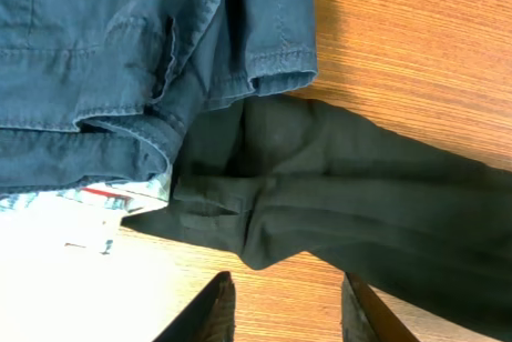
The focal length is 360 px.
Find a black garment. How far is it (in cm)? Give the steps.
Pixel: (505, 249)
Edge pixels: (384, 288), (426, 146)
Apparent size = √((426 - 384)² + (288 - 146)²) = 148 px
True size ≈ 12.3 cm
Distance = focal length · true size / apparent size = 360 · 12.3 / 148 = 29.9 cm
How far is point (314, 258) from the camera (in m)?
0.295
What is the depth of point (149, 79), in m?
0.147
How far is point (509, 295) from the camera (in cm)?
30.9
